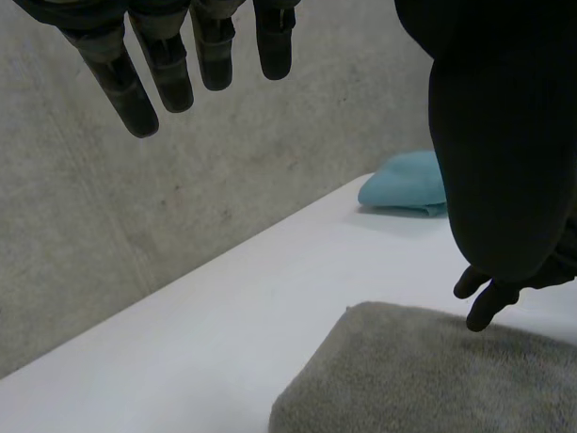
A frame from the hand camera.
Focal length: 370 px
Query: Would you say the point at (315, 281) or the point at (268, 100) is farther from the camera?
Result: the point at (268, 100)
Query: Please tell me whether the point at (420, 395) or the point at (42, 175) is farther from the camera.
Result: the point at (42, 175)
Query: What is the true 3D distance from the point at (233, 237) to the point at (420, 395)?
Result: around 57.0 centimeters
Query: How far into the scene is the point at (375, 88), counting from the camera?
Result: around 104.2 centimeters
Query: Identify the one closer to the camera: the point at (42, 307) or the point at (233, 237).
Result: the point at (42, 307)
